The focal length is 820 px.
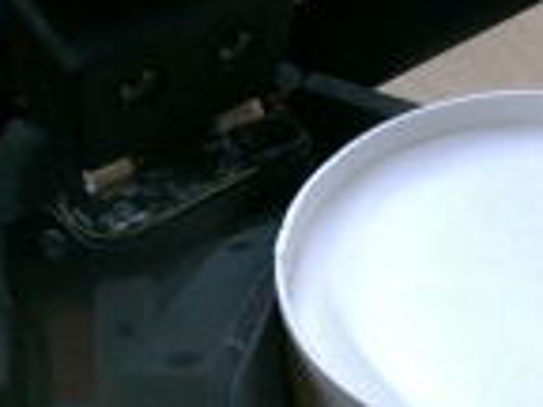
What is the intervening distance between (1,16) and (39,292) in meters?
0.045

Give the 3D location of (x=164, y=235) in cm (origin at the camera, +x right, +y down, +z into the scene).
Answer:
(-1.8, 0.6, 15.2)

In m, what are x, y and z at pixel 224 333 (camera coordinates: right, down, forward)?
(-0.004, 0.012, 0.076)

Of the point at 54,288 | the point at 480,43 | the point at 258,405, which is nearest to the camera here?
the point at 258,405

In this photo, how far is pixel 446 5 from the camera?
0.785 m

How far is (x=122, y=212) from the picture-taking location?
0.152 m

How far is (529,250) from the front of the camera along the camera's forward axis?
3.22 inches

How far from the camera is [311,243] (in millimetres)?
88

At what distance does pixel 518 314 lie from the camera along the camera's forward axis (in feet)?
0.253

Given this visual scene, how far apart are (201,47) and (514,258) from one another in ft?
0.281

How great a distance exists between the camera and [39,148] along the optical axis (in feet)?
0.539

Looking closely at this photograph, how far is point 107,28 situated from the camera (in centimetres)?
14.2

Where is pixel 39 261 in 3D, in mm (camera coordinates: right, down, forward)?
(-38, 10, 150)

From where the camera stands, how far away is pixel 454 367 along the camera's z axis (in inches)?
2.95

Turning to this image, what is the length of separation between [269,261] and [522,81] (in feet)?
1.232

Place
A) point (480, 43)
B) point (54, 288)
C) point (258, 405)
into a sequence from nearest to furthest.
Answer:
1. point (258, 405)
2. point (54, 288)
3. point (480, 43)

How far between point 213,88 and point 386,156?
2.90 inches

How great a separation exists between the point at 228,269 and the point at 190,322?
0.011m

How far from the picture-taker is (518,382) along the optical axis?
72 millimetres

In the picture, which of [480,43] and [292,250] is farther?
[480,43]

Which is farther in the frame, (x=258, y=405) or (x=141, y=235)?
(x=141, y=235)

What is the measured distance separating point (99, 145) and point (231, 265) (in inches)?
2.72
